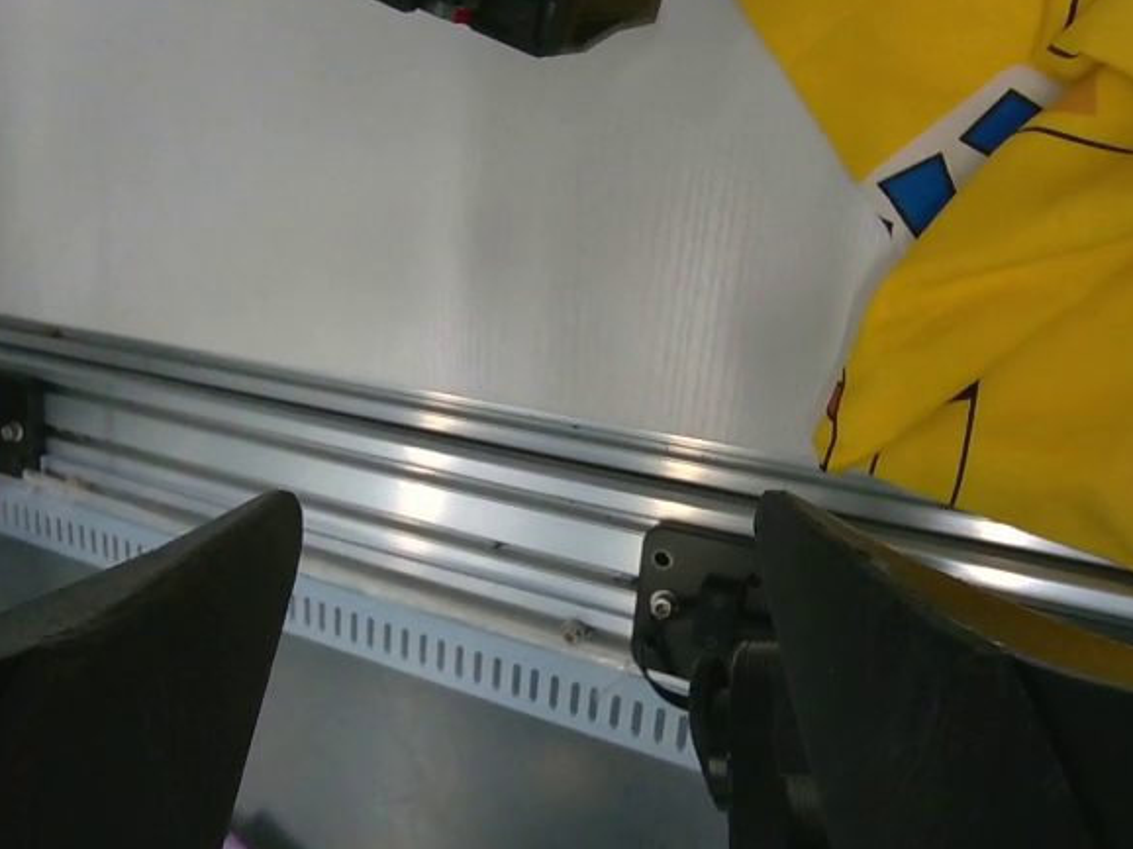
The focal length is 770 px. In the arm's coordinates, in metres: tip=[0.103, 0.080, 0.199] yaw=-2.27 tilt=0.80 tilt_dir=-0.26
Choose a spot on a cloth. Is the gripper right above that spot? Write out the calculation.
Cloth: pixel (1004, 389)
Spot straight below the gripper: (711, 370)
Error right in the picture ≈ 0.108 m
Error up in the picture ≈ 0.001 m
Picture right, in the arm's axes = (cos(yaw), sin(yaw)) = (cos(-2.27), sin(-2.27)) = (-0.644, -0.765)
Picture up, in the arm's axes = (-sin(yaw), cos(yaw)) = (0.765, -0.644)
Move = error right × picture right + error up × picture up = 0.108 × (-0.644, -0.765) + 0.001 × (0.765, -0.644) = (-0.069, -0.083) m
Target = tip + move = (0.103, 0.080) + (-0.069, -0.083) = (0.034, -0.003) m
Distance to move = √((-0.069)² + (-0.083)²) = 0.108 m
Lined up (within 0.02 m)? 0.108 ≥ 0.02, so no
